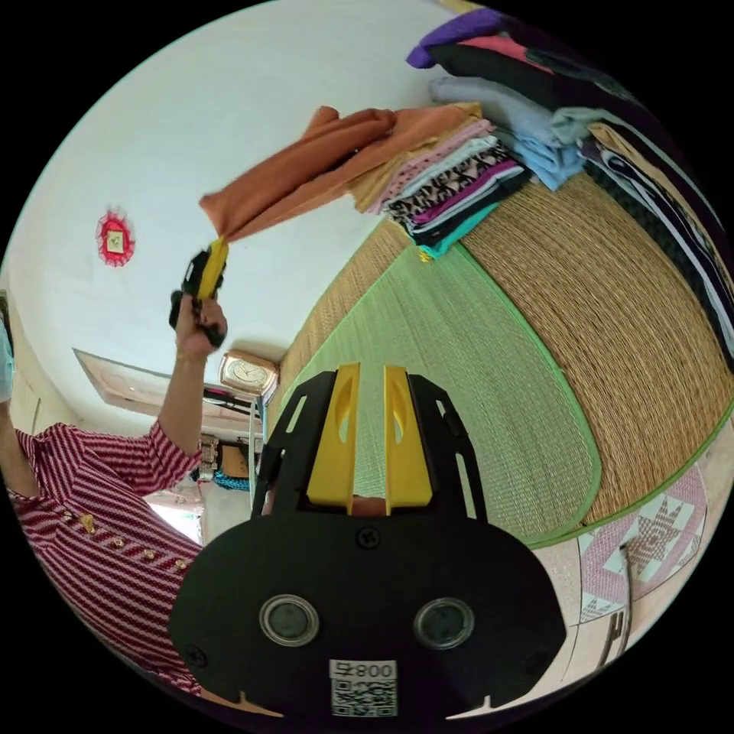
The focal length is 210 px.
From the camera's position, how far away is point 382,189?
1.206 feet
